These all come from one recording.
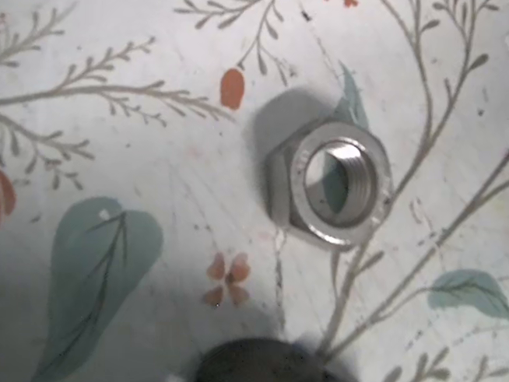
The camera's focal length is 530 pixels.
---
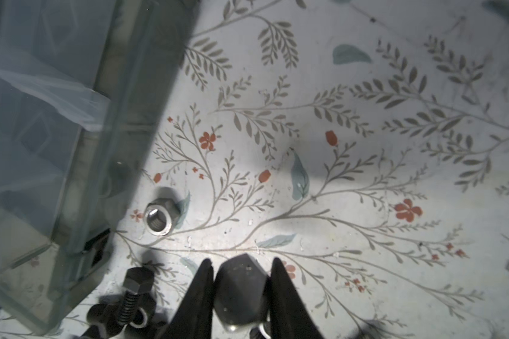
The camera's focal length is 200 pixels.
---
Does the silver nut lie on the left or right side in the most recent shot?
left
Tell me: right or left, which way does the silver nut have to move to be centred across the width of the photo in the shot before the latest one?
left
